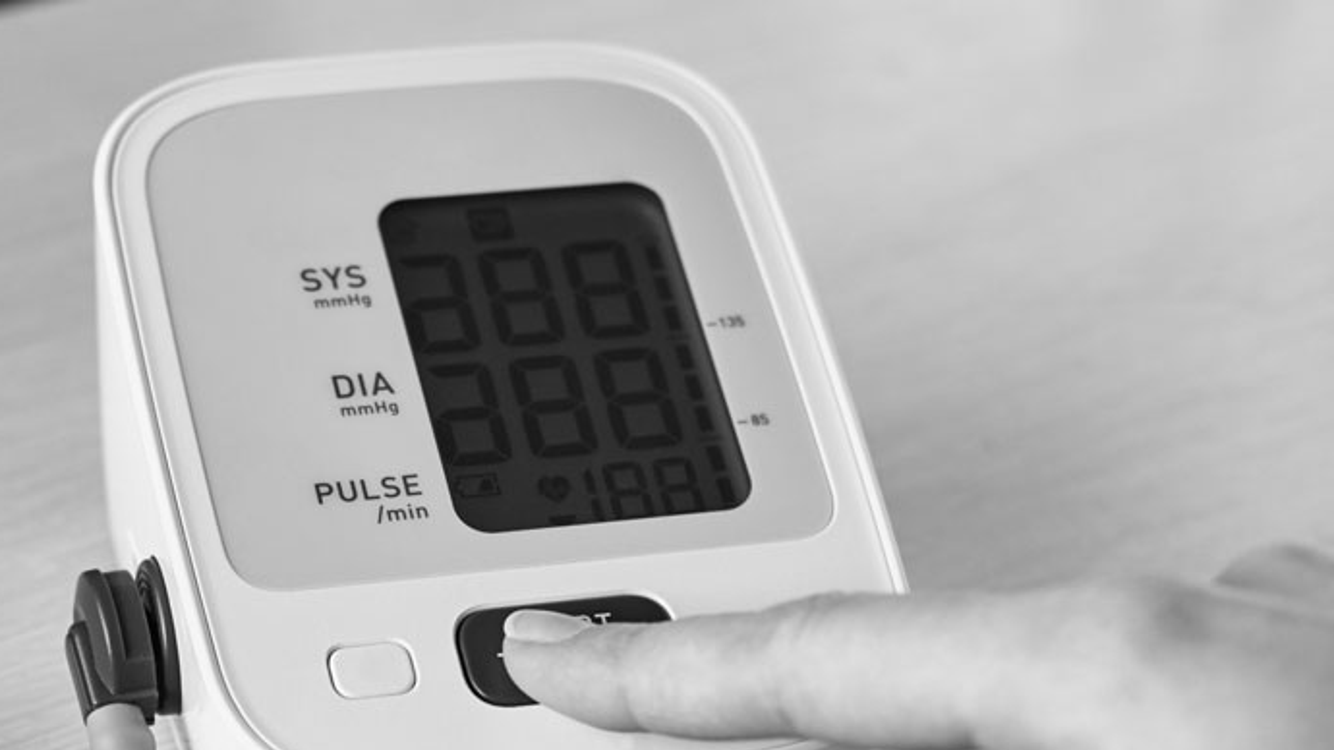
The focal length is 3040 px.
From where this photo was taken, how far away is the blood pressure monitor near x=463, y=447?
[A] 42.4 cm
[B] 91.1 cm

A

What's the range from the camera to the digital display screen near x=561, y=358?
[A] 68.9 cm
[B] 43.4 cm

B

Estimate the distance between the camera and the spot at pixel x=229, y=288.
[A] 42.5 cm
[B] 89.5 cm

A

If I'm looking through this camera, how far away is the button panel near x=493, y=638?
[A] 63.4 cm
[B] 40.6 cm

B

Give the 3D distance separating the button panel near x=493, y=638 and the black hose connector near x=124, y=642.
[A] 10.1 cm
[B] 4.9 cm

B

